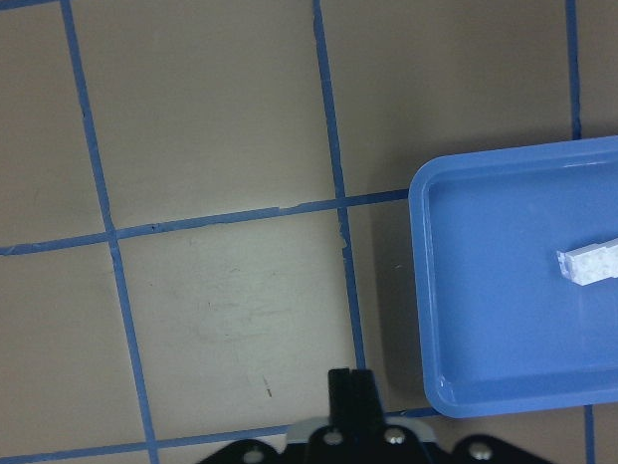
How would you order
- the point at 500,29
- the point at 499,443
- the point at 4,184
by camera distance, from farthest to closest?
the point at 4,184
the point at 500,29
the point at 499,443

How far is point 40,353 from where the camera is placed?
50.1cm

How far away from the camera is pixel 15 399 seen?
51.0cm

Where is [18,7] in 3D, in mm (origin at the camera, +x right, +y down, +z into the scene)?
(-284, -220, 452)

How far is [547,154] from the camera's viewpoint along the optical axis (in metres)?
0.43

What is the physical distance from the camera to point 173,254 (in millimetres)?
483

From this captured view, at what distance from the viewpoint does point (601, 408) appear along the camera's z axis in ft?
1.62

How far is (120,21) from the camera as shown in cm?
45.2

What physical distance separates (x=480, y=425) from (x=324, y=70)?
1.346 ft

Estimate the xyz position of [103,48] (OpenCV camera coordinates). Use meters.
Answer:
(-0.203, -0.181, 0.456)

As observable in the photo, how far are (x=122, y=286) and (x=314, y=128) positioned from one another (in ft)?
0.85

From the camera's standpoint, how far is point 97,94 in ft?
1.52

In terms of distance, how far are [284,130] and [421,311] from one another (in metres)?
0.23

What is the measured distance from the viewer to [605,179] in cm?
46.0

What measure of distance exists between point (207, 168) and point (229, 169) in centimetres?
2.2

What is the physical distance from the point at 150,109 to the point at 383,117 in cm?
23.2

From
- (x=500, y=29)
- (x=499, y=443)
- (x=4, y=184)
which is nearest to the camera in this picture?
(x=499, y=443)

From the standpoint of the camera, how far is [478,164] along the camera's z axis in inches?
17.02

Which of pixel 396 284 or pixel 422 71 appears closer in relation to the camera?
pixel 422 71

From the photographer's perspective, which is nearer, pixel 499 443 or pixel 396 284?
pixel 499 443

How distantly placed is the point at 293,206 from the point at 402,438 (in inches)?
14.61

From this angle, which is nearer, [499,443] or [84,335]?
[499,443]

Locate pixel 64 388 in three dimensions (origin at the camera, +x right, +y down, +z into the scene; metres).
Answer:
(-0.268, 0.172, 0.507)
